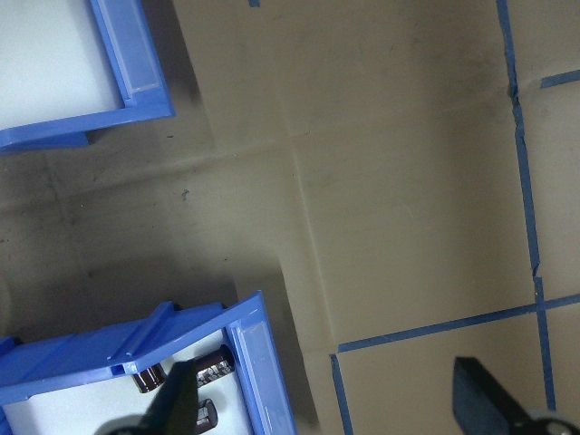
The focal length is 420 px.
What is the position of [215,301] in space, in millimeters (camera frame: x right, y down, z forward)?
(-87, 94, 464)

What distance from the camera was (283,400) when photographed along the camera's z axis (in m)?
0.425

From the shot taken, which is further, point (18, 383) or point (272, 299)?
point (272, 299)

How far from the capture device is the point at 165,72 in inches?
16.58

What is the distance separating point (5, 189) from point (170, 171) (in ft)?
0.580

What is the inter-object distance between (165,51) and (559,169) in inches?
16.68

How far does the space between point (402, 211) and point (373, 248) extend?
0.050 meters

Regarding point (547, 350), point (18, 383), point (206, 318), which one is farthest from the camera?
point (547, 350)

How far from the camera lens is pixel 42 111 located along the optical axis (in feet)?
1.337

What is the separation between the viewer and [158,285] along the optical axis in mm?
461

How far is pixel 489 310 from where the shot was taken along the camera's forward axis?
0.468m

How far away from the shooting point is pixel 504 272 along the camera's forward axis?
1.507 feet

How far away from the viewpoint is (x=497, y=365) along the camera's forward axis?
480 millimetres

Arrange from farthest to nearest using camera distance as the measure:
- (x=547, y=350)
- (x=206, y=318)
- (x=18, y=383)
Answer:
(x=547, y=350), (x=206, y=318), (x=18, y=383)

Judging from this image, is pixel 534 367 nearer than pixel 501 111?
No

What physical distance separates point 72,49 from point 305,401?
44.5 cm

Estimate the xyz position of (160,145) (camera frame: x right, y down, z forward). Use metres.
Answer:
(-0.138, -0.074, 0.434)

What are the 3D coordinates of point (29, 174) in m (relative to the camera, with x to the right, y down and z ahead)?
(-0.277, -0.045, 0.439)

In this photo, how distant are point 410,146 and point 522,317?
0.765 feet

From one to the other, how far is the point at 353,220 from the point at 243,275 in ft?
0.442

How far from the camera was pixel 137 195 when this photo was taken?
1.454ft

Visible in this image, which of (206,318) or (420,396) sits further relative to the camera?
(420,396)

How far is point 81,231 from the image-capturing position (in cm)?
45.0
